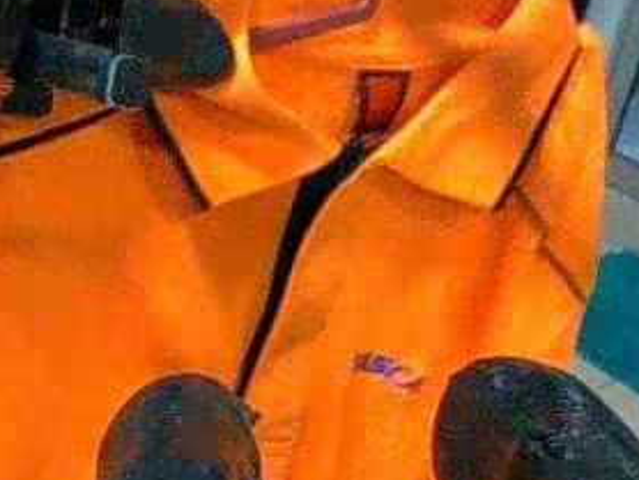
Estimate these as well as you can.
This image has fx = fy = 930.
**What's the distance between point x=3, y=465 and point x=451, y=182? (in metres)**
It comes to 0.205 metres.

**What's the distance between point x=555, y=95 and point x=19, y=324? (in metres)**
It comes to 0.231 metres.

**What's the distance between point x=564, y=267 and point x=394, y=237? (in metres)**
It comes to 0.087 metres.

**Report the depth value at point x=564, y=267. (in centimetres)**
About 42.7 centimetres.

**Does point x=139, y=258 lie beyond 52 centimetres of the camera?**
no

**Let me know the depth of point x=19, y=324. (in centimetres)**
32.6 centimetres, roughly.

